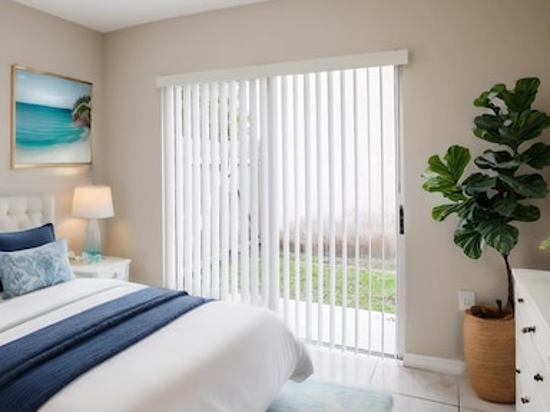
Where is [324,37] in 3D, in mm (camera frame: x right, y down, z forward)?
(357, -1266, 3358)

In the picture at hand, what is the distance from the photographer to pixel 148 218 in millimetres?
4067

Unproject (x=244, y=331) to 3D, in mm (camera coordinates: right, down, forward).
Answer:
(-170, 644, 2338)

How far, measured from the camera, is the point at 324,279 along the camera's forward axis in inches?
139

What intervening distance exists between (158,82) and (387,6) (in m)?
1.98

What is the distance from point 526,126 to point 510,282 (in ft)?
3.27

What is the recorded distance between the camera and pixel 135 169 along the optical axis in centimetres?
409

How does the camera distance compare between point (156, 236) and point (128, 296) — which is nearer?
point (128, 296)

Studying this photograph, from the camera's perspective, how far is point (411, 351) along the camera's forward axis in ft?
10.9

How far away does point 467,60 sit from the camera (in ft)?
10.1

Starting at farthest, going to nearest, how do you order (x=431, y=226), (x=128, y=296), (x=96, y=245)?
(x=96, y=245) > (x=431, y=226) > (x=128, y=296)

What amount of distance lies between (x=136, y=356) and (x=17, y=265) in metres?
1.32

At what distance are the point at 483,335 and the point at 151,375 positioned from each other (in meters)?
2.01

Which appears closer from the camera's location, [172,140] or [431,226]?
[431,226]

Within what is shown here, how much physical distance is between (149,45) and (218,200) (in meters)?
1.59

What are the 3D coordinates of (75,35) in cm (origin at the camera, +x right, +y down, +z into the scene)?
(-183, -156, 382)

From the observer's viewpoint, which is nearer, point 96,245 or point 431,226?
point 431,226

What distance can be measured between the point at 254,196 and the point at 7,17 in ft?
7.85

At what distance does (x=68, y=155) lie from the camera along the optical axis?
379 cm

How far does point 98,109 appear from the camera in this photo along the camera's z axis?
413 centimetres

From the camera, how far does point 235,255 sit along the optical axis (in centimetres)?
377

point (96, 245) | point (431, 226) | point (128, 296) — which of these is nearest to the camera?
point (128, 296)

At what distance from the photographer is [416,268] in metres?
3.26
